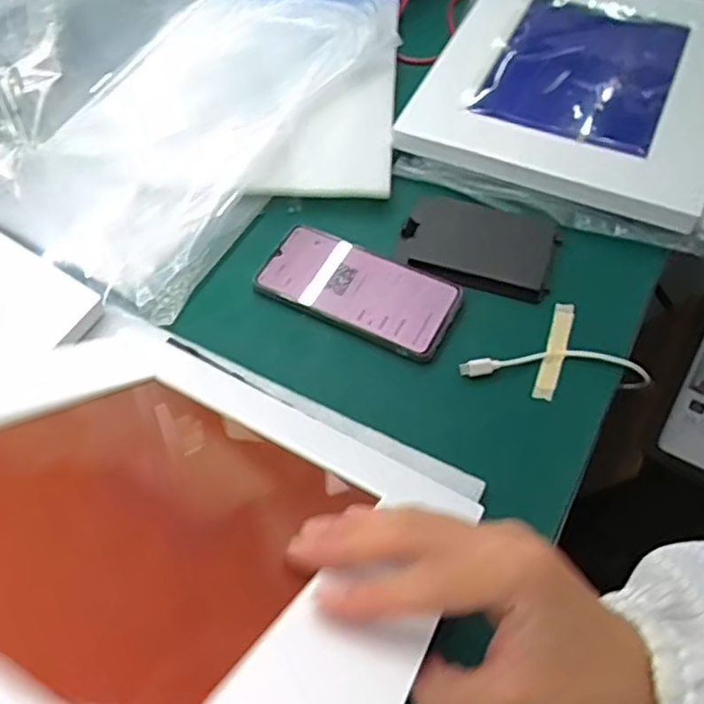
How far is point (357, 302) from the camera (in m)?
0.485
